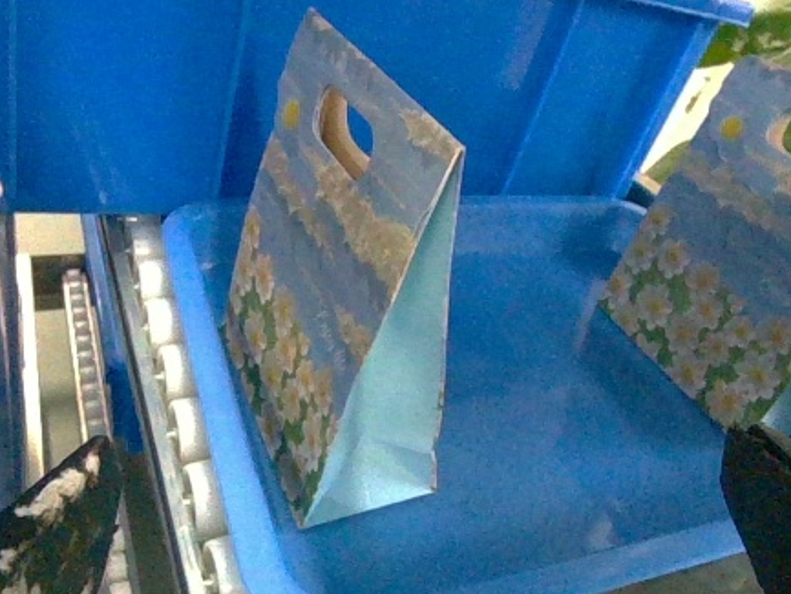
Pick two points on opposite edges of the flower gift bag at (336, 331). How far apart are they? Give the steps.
Real size ≈ 16.7 cm
Endpoints: (320, 523), (361, 53)
Size in the image = √((361 − 320)² + (523 − 53)²) = 472 px
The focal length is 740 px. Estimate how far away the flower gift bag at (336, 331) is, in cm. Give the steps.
Distance = focal length × real size / size in the image = 740 × 16.7 / 472 = 26.2 cm
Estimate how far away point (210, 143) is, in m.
0.388
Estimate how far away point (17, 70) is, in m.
0.327
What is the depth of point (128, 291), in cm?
36.5
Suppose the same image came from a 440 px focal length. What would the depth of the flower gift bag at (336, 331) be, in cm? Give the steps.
Distance = focal length × real size / size in the image = 440 × 16.7 / 472 = 15.6 cm
